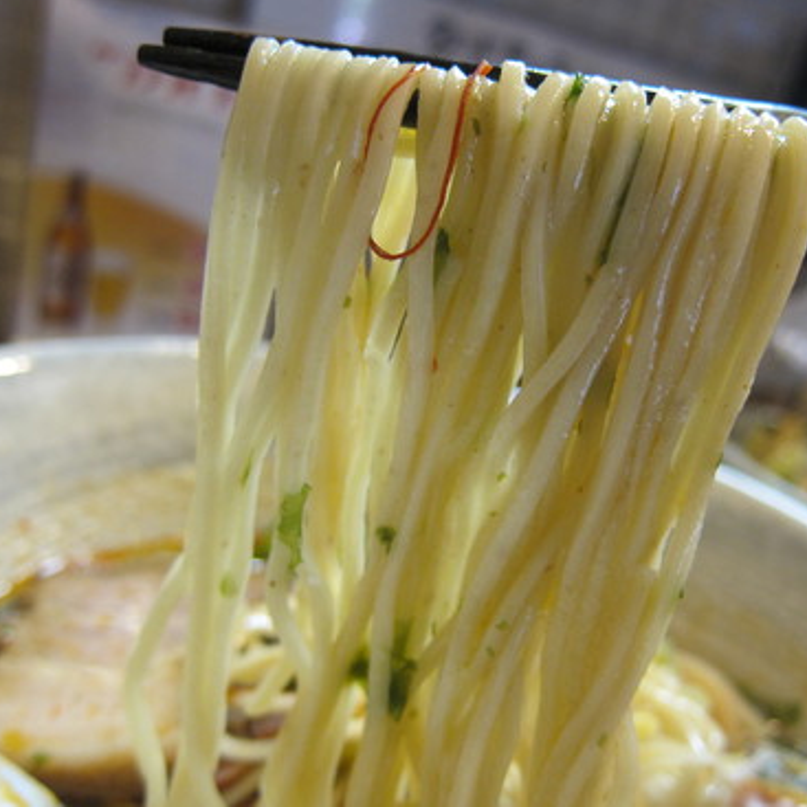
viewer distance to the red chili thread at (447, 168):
15.6 centimeters
